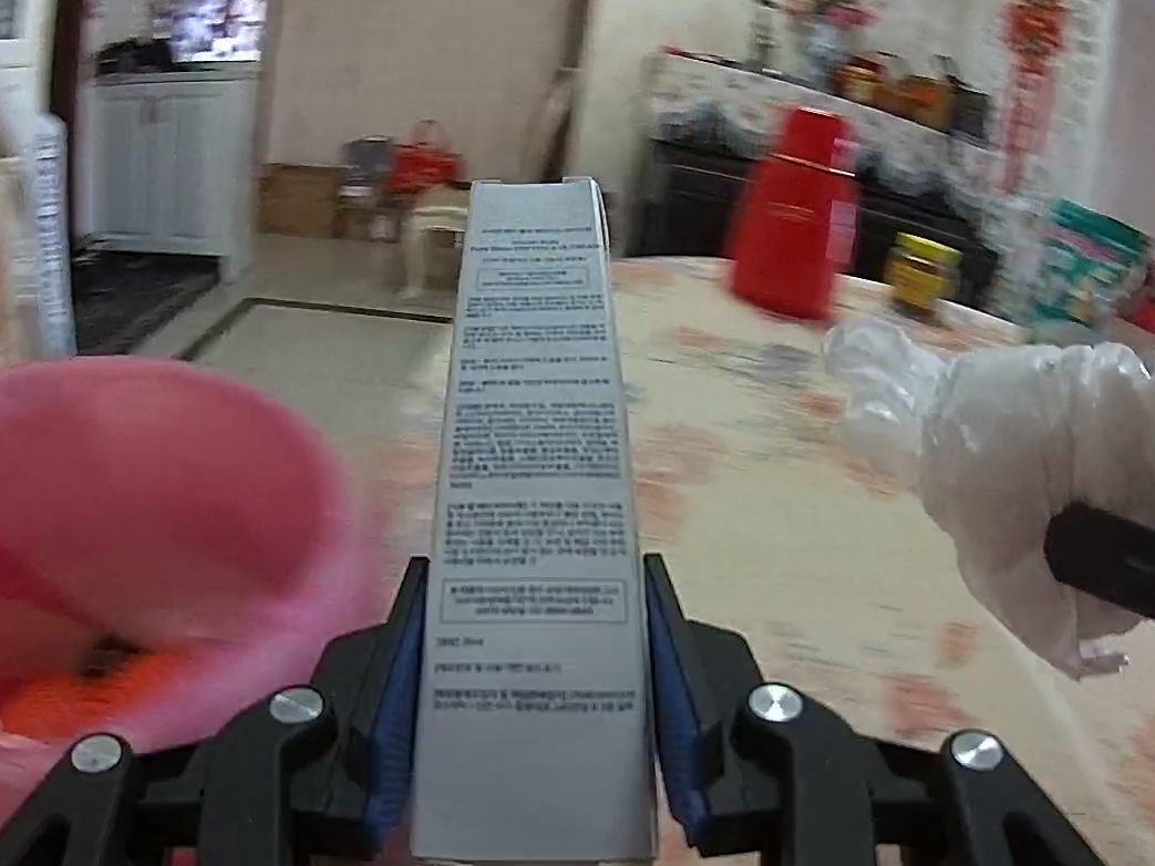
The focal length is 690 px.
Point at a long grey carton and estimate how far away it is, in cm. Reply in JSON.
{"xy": [530, 502], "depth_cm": 11.7}
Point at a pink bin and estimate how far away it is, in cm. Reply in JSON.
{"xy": [76, 524], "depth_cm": 30.8}
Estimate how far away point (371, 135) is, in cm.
384.3
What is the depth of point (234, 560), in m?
0.32
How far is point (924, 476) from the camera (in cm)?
15.4
